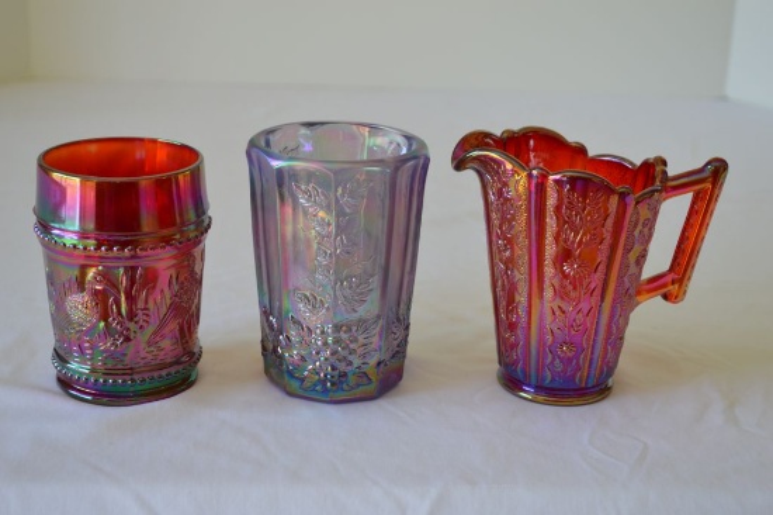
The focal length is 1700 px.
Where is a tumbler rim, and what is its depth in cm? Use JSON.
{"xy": [408, 155], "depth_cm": 63.8}
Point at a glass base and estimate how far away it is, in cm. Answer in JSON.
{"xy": [125, 384], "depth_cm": 65.8}
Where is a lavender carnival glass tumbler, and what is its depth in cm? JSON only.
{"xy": [335, 255], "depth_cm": 64.1}
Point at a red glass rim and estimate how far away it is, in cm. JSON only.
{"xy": [121, 186], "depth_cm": 63.0}
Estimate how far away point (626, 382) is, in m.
0.696
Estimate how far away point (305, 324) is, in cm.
65.3
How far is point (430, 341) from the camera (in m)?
0.733
